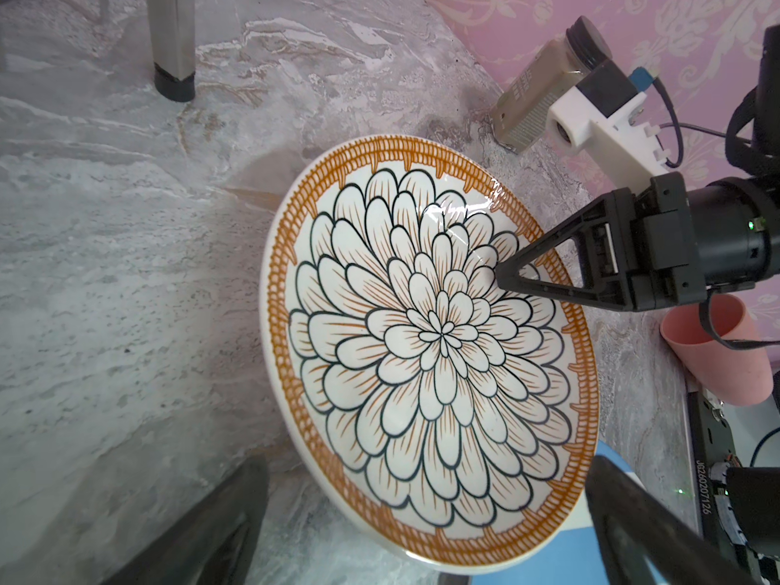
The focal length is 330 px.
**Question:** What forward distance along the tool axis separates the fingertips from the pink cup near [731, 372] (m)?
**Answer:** 0.205 meters.

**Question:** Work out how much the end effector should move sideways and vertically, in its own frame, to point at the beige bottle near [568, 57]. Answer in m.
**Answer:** 0.120 meters right; 0.124 meters up.

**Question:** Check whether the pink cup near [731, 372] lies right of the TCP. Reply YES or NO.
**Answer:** YES.

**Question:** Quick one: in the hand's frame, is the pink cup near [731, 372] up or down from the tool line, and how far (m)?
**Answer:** 0.142 meters down.

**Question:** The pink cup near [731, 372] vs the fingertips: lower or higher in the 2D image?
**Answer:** Higher.

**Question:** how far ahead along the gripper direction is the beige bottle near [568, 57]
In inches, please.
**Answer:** 10.1 inches.

